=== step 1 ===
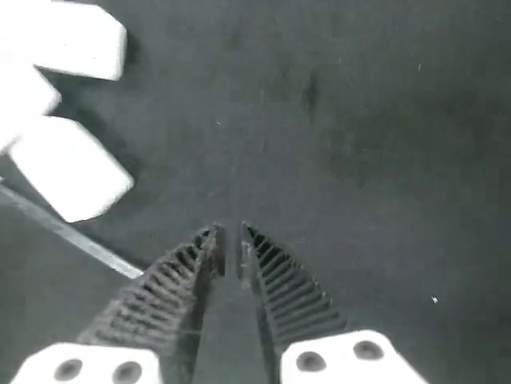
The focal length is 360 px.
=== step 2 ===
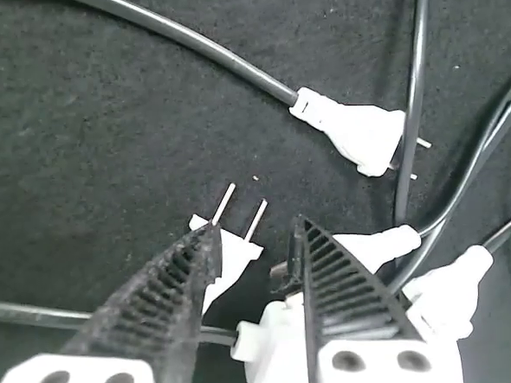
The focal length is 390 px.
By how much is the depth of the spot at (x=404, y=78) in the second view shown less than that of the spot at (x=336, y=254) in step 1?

2.3 inches

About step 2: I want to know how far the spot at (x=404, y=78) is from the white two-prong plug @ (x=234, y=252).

about 3.5 inches

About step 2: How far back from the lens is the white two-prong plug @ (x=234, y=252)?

about 5.3 inches

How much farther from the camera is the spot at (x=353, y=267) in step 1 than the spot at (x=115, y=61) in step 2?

3.5 inches

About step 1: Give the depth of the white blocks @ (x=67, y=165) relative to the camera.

about 7.3 inches

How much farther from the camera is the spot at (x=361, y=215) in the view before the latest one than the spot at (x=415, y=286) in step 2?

2.0 inches

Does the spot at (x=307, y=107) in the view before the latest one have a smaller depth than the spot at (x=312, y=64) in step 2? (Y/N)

N

